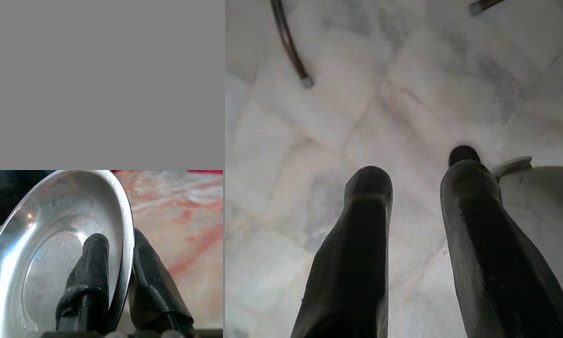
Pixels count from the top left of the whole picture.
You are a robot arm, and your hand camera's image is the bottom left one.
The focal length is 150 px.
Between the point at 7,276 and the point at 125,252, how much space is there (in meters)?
0.169

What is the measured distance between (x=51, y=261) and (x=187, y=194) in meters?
0.336

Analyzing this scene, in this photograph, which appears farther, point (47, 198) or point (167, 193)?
point (167, 193)

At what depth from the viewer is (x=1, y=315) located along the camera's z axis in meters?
0.156

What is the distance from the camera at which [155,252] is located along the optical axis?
7.1 cm

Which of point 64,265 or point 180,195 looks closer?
point 64,265

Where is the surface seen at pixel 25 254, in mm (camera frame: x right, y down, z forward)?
(-104, 1, 183)

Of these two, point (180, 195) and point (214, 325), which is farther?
point (180, 195)

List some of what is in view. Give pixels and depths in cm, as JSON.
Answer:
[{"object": "plate", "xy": [56, 256], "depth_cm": 15.0}]

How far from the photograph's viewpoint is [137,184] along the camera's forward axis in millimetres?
527

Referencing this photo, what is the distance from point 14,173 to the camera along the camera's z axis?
0.990 m

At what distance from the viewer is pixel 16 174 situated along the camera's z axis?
3.275 feet

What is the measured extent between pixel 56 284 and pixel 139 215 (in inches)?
9.90

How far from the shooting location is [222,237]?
21.3 centimetres

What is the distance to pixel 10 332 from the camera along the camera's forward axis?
0.143 metres

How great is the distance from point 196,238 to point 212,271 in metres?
0.066

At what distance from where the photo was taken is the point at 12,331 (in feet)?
0.468

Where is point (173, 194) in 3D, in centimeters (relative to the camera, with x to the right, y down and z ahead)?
(15.2, -14.6, 37.2)
